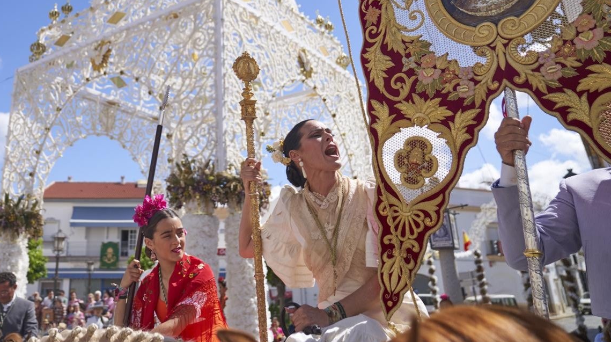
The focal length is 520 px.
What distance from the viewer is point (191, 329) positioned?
8.16ft

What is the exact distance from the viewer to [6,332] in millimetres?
4609

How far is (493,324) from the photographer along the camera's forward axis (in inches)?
19.9

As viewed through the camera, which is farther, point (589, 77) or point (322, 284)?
point (322, 284)

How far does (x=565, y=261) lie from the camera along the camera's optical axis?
5.71 m

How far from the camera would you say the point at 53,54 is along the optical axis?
8.28 m

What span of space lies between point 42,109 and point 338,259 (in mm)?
8239

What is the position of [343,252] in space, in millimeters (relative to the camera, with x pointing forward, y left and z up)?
(2084, -151, -326)

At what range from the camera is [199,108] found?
6821 mm

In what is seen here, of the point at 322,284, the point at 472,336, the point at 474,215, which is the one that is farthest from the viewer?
the point at 474,215

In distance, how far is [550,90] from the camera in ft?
5.55

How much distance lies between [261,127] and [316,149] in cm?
516

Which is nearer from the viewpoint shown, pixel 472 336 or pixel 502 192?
pixel 472 336

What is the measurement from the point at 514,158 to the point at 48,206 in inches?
1301

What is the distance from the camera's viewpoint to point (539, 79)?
1710mm

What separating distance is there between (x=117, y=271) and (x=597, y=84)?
30.3 m

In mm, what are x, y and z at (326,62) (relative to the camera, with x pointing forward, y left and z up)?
(8467, -344, 1778)

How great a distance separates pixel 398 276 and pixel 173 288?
4.20 ft

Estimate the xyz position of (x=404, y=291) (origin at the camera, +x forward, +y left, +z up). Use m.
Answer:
(1.82, -0.35, -0.42)

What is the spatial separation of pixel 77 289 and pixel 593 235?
101 ft

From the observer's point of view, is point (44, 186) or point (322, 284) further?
point (44, 186)

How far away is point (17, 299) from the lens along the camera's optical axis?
4782 millimetres

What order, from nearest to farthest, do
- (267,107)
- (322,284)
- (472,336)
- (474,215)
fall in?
(472,336) → (322,284) → (267,107) → (474,215)
